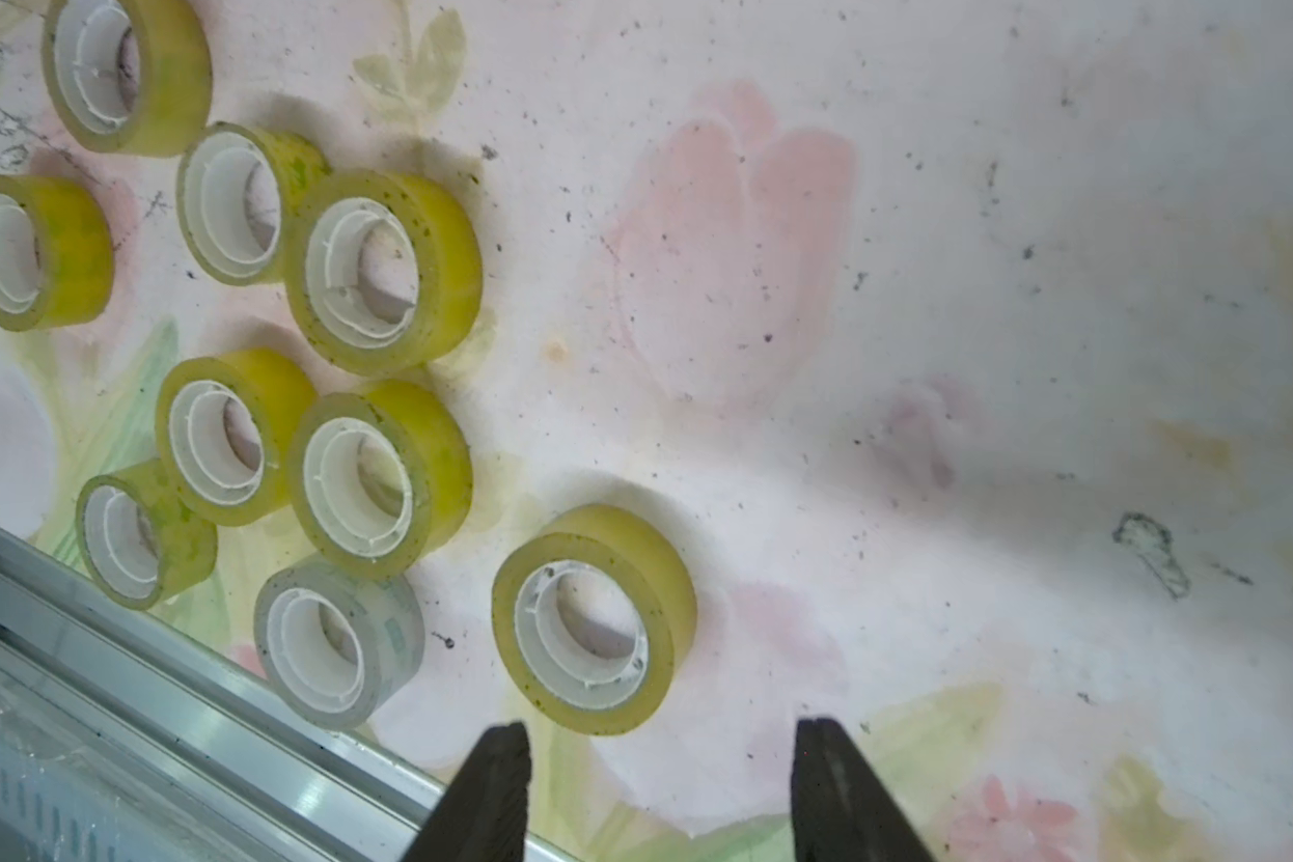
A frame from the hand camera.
To fit around the tape roll at (597, 547), the fingers should spread 2 inches.
The image puts the tape roll at (597, 547) at a depth of 6 inches.
